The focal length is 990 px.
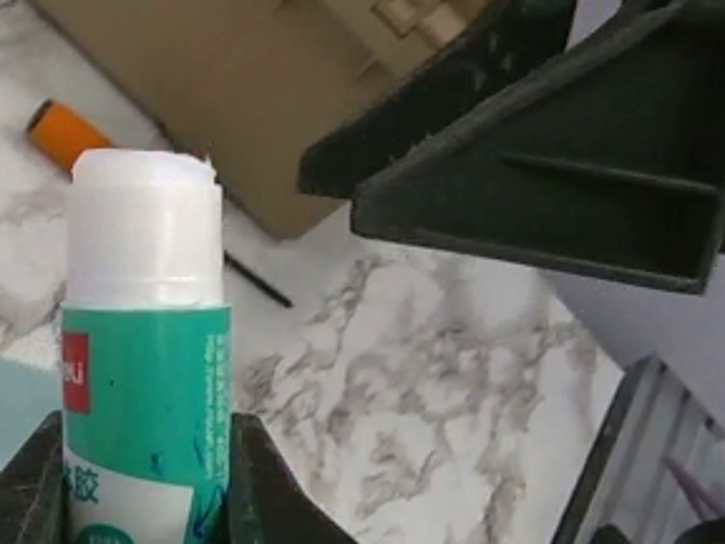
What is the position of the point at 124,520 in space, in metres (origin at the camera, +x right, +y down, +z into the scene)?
(-0.026, 0.027, 0.105)

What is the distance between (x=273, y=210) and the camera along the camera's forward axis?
1.976ft

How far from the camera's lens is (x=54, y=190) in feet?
1.708

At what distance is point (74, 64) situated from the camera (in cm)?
58.4

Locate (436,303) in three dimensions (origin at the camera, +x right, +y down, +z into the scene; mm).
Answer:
(49, 22, 707)

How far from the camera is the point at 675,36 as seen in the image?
0.778ft

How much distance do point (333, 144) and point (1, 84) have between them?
0.311 meters

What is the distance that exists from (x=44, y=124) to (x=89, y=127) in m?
0.025

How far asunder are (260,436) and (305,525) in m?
0.035

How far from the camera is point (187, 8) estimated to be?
0.537 metres

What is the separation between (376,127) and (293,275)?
0.322m

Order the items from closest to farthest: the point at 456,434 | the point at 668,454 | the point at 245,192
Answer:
the point at 245,192
the point at 456,434
the point at 668,454

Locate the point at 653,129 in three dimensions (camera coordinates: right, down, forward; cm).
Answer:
(6.6, -3.3, 24.2)

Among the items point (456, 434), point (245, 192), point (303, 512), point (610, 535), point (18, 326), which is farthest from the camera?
point (610, 535)

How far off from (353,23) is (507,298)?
333 mm

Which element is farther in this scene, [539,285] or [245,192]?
[539,285]

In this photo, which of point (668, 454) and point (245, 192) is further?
point (668, 454)

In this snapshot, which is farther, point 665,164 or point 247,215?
point 247,215

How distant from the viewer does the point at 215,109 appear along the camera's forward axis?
0.572m

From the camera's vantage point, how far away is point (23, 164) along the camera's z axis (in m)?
0.515

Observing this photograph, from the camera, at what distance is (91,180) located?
10.6cm

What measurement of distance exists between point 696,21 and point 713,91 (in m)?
0.018

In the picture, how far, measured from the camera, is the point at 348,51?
51.7 centimetres
